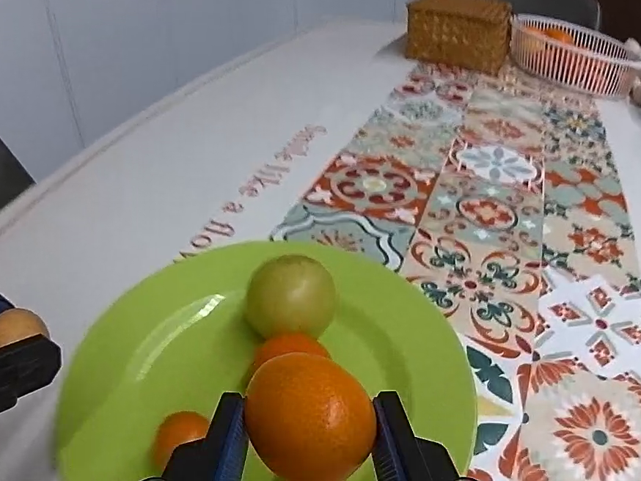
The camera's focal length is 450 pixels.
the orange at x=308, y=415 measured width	34 millimeters
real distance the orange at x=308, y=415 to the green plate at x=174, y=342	184 millimeters
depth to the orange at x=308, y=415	98 millimeters
